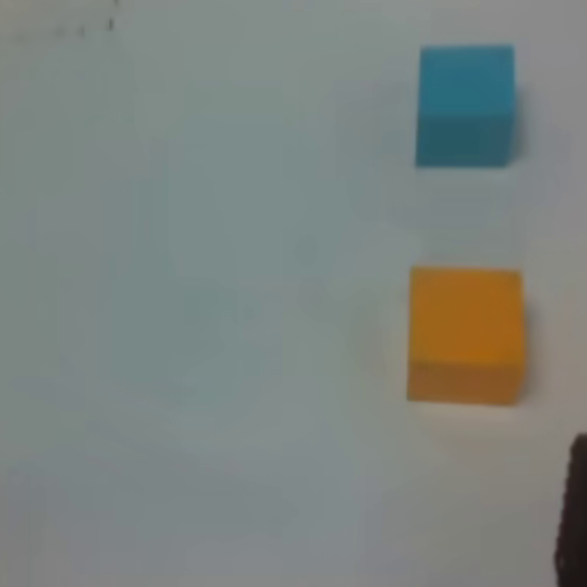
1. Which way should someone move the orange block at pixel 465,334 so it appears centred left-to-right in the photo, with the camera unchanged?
left
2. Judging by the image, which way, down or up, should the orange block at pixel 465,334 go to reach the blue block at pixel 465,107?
up
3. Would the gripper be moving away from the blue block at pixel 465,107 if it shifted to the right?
no
